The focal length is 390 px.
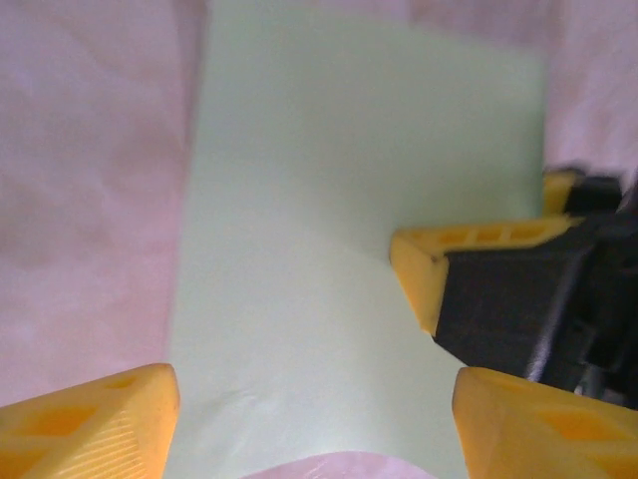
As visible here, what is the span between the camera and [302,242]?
180 millimetres

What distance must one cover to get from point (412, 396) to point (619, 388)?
143mm

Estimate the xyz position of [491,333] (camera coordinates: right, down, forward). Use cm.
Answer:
(5.7, 2.9, 12.4)

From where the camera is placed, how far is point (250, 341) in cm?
16.9

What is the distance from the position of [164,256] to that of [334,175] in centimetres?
8.6

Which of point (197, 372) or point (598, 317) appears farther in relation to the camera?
point (197, 372)

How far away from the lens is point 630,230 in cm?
10.3

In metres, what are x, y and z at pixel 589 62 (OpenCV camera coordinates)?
(0.244, -0.158, 0.341)

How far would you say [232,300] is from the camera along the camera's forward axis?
0.162m

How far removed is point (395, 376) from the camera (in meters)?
0.229

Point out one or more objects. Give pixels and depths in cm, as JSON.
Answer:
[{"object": "sheet", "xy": [329, 200], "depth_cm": 18.7}]

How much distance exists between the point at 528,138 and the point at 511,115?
0.093 feet

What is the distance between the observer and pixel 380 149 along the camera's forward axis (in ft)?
0.668

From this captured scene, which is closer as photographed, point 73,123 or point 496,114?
point 73,123

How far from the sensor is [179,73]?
141 millimetres

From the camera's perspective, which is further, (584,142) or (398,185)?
(584,142)

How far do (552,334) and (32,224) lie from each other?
162 millimetres

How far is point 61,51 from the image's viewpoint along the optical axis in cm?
12.0
